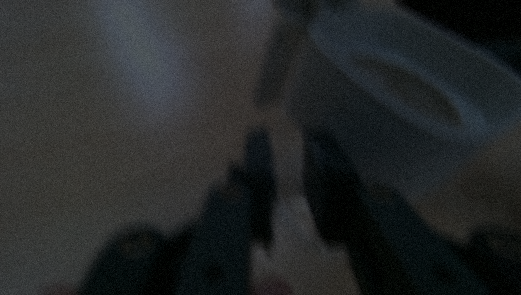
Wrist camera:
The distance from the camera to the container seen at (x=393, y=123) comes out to 80 millimetres.
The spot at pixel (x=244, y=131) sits 201 millimetres from the camera.
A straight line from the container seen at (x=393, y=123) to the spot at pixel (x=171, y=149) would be 140 millimetres long.
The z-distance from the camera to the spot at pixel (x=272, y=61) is 161 millimetres.
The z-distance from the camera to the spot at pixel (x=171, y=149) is 178 millimetres.
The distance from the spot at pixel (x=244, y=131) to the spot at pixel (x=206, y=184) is 55 millimetres.
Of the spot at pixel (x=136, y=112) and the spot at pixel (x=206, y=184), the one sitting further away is the spot at pixel (x=136, y=112).
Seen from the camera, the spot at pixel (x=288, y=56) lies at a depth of 158 millimetres.
